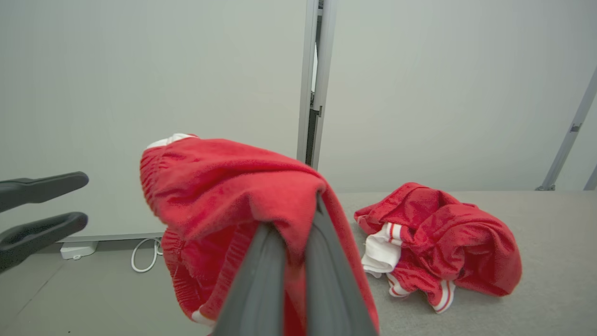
For this image, determine the depth of the surface at (304, 102).
A: 29 centimetres B: 19 centimetres C: 69 centimetres D: 44 centimetres
C
Looking at this photo, would you say the surface at (131, 257) is nearer to the camera than the surface at (542, 293)?
A: No B: Yes
A
Is the surface at (511, 141) farther from the camera than the surface at (298, 106), or is it the other way around?
A: the surface at (298, 106) B: the surface at (511, 141)
B
What's the camera depth reading for the surface at (347, 14)?
A: 61 centimetres B: 132 centimetres
A
